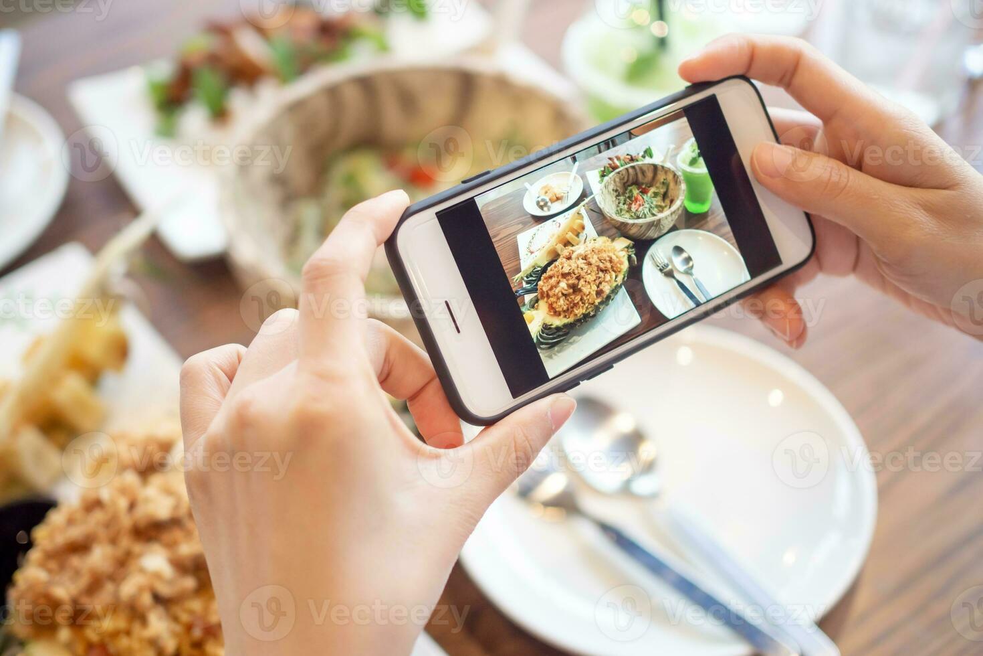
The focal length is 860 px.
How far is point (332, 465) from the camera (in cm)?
24.1
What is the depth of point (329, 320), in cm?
24.5
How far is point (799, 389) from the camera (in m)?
0.37
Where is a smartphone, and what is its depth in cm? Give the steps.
Pixel: (595, 248)
Edge pixels: (420, 333), (775, 138)
Span in pixels = √((775 − 420)² + (333 − 138)²) = 405 px
Real span ≈ 14.2 cm
Distance from the camera = focal length × real span ÷ span in pixels = 860 × 14.2 ÷ 405 = 30.2 cm
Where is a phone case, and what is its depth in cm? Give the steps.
Pixel: (506, 173)
Edge pixels: (424, 339), (772, 123)
Span in pixels = √((772 − 424)² + (339 − 123)²) = 410 px
Real span ≈ 13.7 cm
Distance from the camera = focal length × real span ÷ span in pixels = 860 × 13.7 ÷ 410 = 28.7 cm
